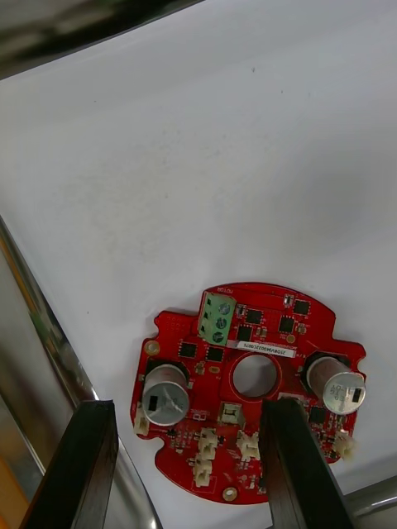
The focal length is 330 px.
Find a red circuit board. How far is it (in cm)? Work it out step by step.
Position in the image: (247, 400)
Endpoints: (228, 504), (269, 283)
Apparent span = √((269 − 228)² + (504 − 283)²) = 225 px
Actual span ≈ 9.2 cm
Depth = focal length × actual span ÷ apparent span = 330 × 9.2 ÷ 225 = 13.5 cm
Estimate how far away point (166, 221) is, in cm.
11.9
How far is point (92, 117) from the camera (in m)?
0.110
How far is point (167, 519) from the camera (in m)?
0.149
